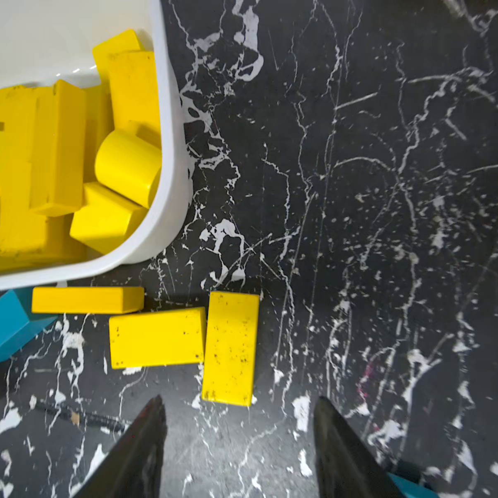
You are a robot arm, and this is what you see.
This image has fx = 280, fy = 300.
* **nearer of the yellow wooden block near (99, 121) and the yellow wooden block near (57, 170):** the yellow wooden block near (57, 170)
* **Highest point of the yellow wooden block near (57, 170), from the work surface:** 6 cm
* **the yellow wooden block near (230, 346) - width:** 3 cm
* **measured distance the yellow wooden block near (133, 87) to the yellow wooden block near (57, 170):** 6 cm
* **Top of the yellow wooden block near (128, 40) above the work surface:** 3 cm
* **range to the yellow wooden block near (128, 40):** 17 cm
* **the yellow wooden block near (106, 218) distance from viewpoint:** 15 cm
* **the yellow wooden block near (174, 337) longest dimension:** 6 cm
